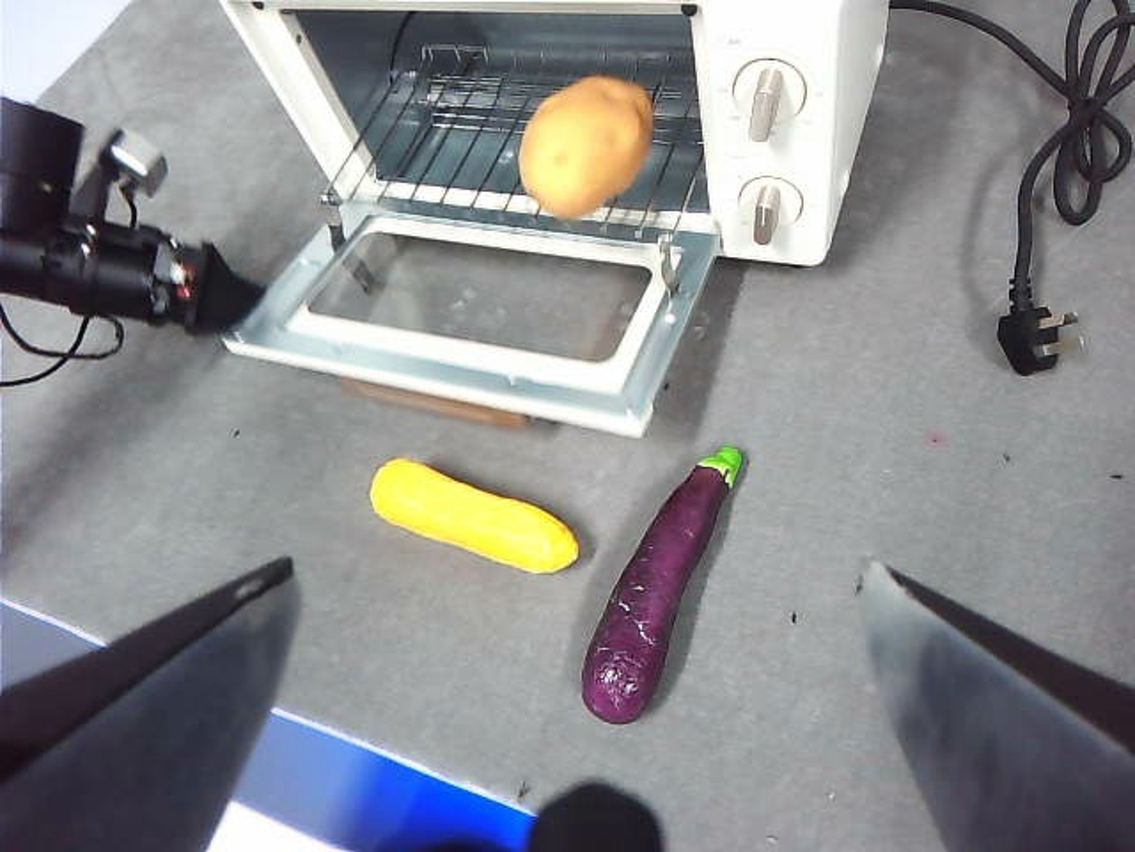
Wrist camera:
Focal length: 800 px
Using a camera-centered coordinate system with x right, y down, z forward, where is the plug, in mm?
(251, -50, 440)
Report x, y, z in mm for the potato, relative to the camera, with axes x right, y down, z forward.
(3, -153, 441)
